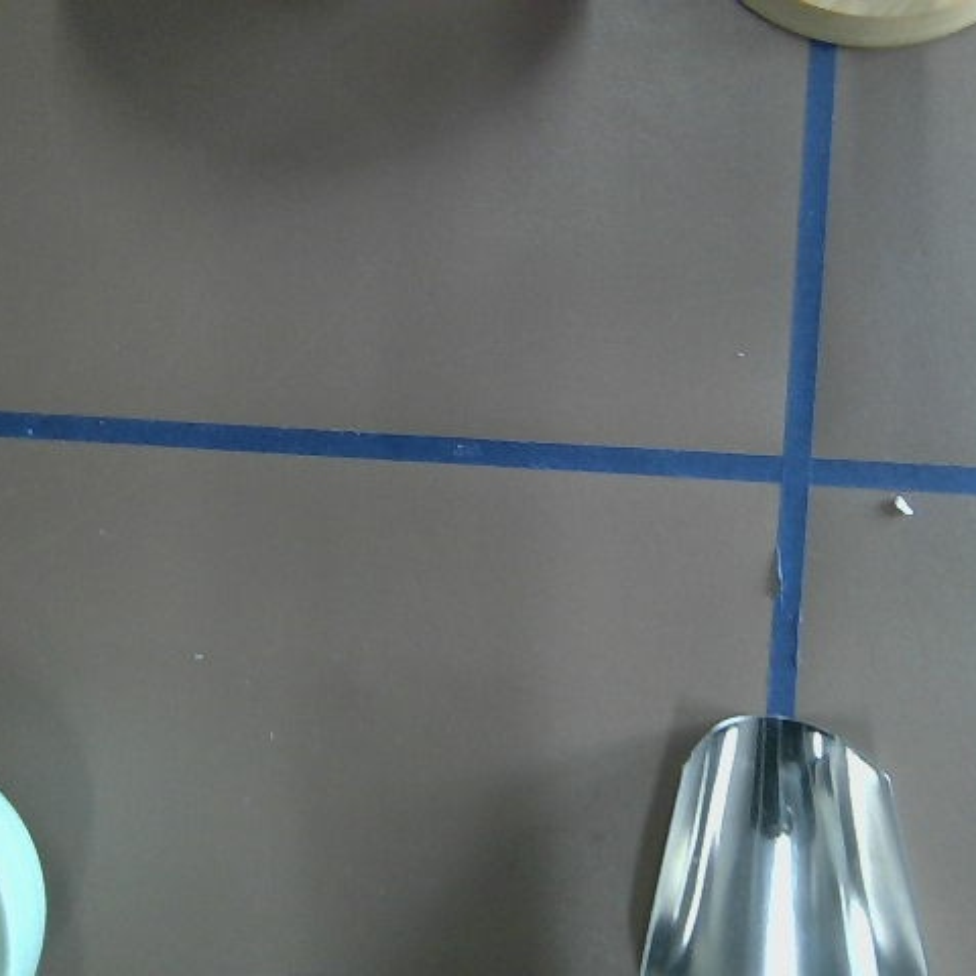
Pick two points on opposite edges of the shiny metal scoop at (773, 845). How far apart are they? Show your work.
True size ≈ 8.0 cm
Edge pixels: (665, 845), (901, 845)
Size in pixels = 901 - 665 = 236 px
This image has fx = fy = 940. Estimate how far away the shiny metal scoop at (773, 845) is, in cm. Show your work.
Distance from the camera = focal length × true size / size in pixels = 940 × 8.0 / 236 = 31.9 cm
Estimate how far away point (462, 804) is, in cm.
34.2
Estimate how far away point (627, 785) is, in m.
0.34
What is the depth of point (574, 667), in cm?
34.2
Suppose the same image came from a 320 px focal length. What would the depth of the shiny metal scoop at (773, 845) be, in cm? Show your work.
Distance from the camera = focal length × true size / size in pixels = 320 × 8.0 / 236 = 10.8 cm
